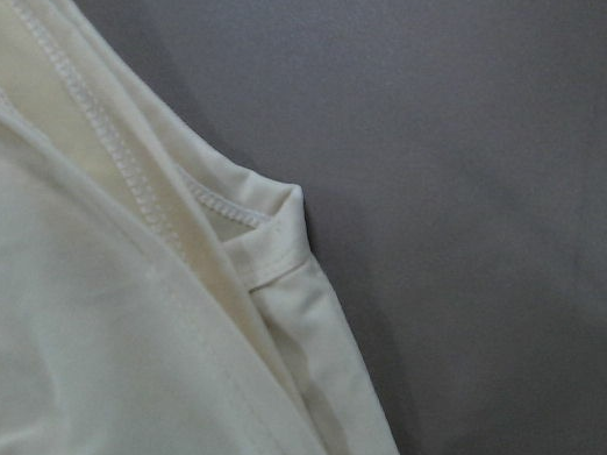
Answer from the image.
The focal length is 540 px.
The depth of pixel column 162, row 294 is 17 cm.
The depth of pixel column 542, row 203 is 16 cm.
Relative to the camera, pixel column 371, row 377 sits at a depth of 16 cm.
